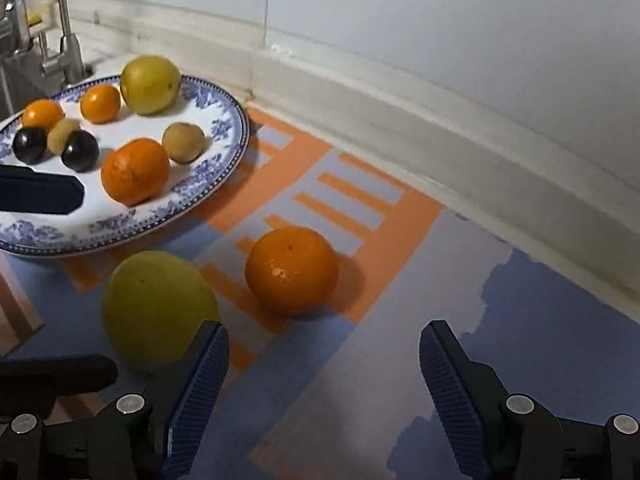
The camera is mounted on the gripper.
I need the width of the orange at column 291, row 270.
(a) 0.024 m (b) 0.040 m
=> (b)
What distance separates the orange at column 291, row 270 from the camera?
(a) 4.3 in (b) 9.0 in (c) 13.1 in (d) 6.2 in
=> (d)
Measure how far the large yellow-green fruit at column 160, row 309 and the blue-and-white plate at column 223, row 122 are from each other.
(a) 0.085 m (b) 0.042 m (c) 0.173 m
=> (c)
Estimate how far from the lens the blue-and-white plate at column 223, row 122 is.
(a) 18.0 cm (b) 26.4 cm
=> (b)
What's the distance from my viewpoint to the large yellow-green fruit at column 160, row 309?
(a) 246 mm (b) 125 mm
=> (b)
